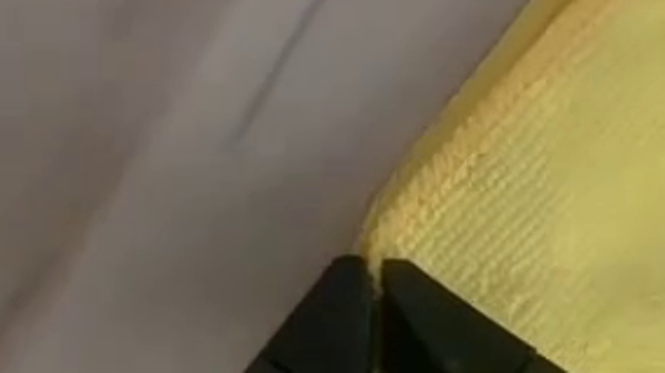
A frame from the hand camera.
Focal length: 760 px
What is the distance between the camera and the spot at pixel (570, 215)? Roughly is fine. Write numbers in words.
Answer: one hundred twenty-four millimetres
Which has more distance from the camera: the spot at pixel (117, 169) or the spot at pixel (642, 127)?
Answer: the spot at pixel (642, 127)
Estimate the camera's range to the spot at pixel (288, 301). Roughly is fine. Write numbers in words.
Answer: one hundred fourteen millimetres
